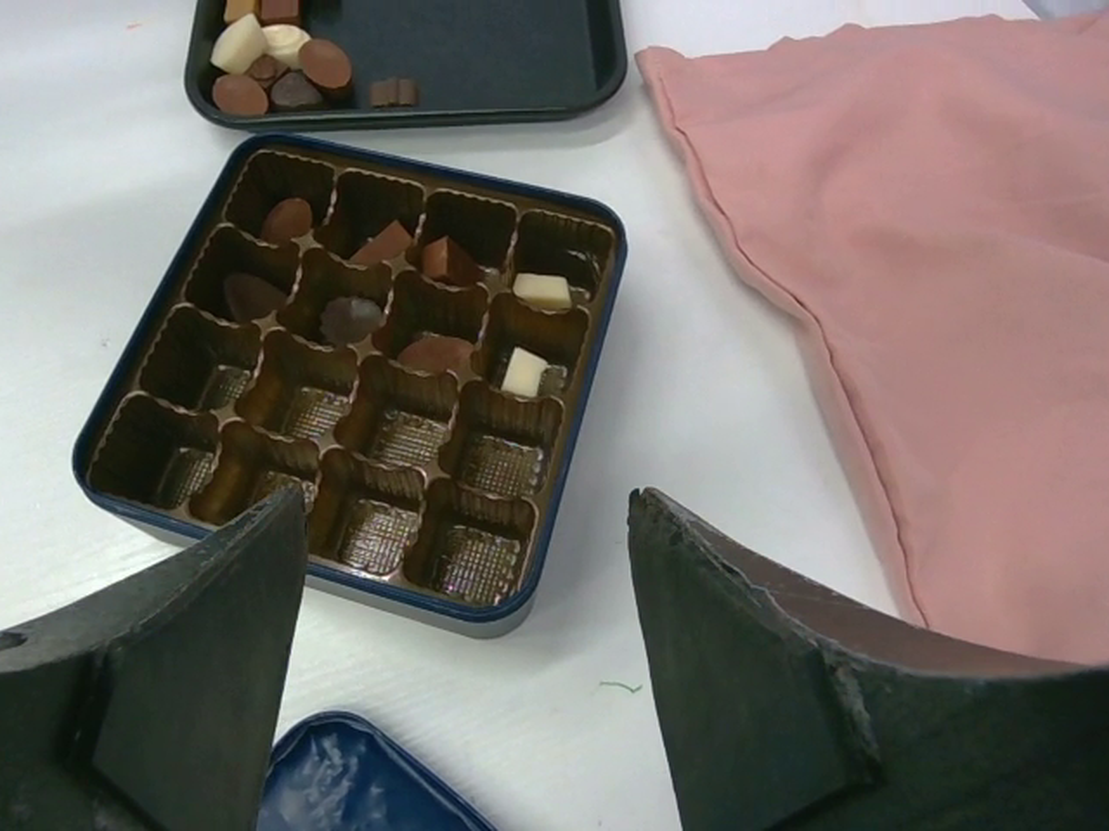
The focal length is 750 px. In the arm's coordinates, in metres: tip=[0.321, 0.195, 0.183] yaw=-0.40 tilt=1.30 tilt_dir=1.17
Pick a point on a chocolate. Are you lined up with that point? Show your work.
Chocolate: pixel (350, 319)
Going straight down, the gripper lands at: (470, 606)
Error right in the image ≈ -0.055 m
Error up in the image ≈ 0.135 m
Image right, in the arm's axes = (cos(yaw), sin(yaw)) = (cos(-0.40), sin(-0.40)) = (0.921, -0.389)
Image up, in the arm's axes = (-sin(yaw), cos(yaw)) = (0.389, 0.921)
Move = error right × image right + error up × image up = -0.055 × (0.921, -0.389) + 0.135 × (0.389, 0.921) = (0.002, 0.146) m
Target = tip + move = (0.321, 0.195) + (0.002, 0.146) = (0.323, 0.341) m
Distance to move = √(0.002² + 0.146²) = 0.146 m
Lined up (within 0.02 m)? 0.146 ≥ 0.02, so no
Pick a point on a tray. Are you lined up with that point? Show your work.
Tray: pixel (245, 411)
Going straight down, the gripper lands at: (470, 606)
Error right in the image ≈ -0.092 m
Error up in the image ≈ 0.083 m
Image right, in the arm's axes = (cos(yaw), sin(yaw)) = (cos(-0.40), sin(-0.40)) = (0.921, -0.389)
Image up, in the arm's axes = (-sin(yaw), cos(yaw)) = (0.389, 0.921)
Move = error right × image right + error up × image up = -0.092 × (0.921, -0.389) + 0.083 × (0.389, 0.921) = (-0.052, 0.112) m
Target = tip + move = (0.321, 0.195) + (-0.052, 0.112) = (0.269, 0.307) m
Distance to move = √((-0.052)² + 0.112²) = 0.123 m
Lined up (within 0.02 m)? 0.123 ≥ 0.02, so no
